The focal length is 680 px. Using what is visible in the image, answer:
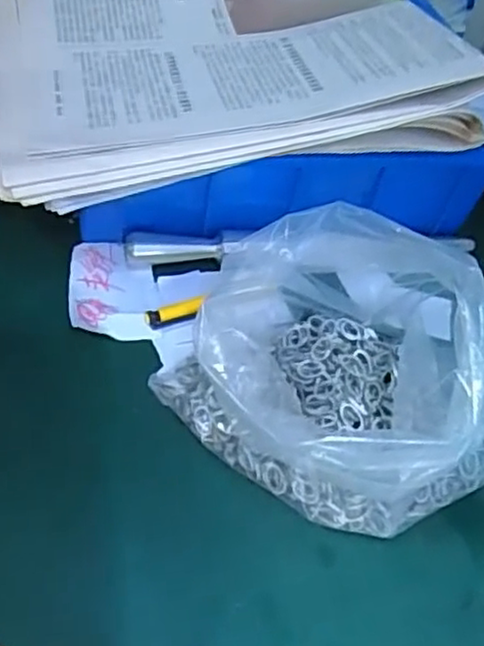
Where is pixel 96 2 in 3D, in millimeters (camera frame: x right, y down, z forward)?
(-97, -213, 427)

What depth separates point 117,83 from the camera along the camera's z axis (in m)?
0.38

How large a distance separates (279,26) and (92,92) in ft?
0.45

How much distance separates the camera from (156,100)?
0.38 metres

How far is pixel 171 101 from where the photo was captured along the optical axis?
14.71 inches

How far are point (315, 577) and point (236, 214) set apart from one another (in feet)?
0.69

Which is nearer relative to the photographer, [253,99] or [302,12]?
[253,99]

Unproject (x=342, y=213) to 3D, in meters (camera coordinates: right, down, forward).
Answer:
(0.053, -0.058, 0.357)

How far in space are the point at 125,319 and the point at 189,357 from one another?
0.05 metres

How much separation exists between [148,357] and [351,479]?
13.9 cm

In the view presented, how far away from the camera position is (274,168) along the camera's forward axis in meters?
0.41

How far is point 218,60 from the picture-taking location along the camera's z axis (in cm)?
39.7

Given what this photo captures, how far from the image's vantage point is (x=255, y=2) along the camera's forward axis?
442 mm

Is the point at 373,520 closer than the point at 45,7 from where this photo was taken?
Yes

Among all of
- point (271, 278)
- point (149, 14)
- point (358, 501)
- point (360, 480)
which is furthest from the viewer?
point (149, 14)

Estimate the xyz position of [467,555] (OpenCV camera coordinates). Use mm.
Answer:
(112, 115, 357)

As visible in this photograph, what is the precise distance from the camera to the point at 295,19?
43.2 centimetres

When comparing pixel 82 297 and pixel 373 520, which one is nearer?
pixel 373 520

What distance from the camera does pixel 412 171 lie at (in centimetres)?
41.7

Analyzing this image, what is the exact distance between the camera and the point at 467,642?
33.3 centimetres

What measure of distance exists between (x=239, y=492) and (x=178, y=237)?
161mm

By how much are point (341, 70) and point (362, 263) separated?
0.372 ft

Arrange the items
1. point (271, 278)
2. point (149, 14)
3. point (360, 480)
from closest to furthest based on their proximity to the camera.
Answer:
point (360, 480)
point (271, 278)
point (149, 14)
